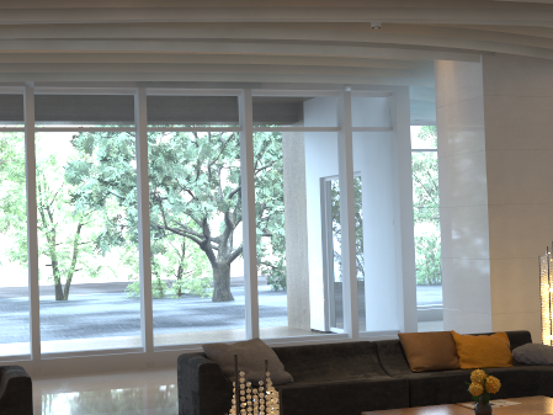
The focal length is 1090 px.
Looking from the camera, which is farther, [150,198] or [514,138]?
[150,198]

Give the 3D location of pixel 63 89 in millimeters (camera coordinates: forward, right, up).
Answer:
(13584, -2634, 1464)

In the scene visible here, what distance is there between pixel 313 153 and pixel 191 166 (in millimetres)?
1683

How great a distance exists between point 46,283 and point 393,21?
597cm

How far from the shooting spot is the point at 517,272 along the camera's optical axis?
12.5 metres

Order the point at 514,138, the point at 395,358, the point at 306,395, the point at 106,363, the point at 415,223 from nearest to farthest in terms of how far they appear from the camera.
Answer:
the point at 306,395, the point at 395,358, the point at 514,138, the point at 106,363, the point at 415,223

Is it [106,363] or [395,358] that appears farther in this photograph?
[106,363]

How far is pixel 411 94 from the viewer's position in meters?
15.8

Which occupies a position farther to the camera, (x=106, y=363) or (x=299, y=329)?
(x=299, y=329)

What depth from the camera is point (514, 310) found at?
12.5m

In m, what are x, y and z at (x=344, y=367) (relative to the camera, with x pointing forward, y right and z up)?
(10.01, 0.62, -1.47)

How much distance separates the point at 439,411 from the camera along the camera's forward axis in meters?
8.34

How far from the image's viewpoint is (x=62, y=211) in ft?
44.7

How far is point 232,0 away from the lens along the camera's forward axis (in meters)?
9.34

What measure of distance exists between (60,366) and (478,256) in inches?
204

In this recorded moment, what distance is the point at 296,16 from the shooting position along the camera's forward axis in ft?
31.1

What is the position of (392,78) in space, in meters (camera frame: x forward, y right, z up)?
(14.15, 1.51, 1.68)

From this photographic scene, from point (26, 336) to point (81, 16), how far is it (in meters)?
5.40

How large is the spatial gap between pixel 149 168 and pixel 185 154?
1.63 ft

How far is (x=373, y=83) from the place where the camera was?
46.0 feet

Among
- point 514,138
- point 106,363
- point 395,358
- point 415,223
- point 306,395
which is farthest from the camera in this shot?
point 415,223

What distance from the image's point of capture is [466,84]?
1283cm

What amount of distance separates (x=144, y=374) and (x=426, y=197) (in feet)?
26.0
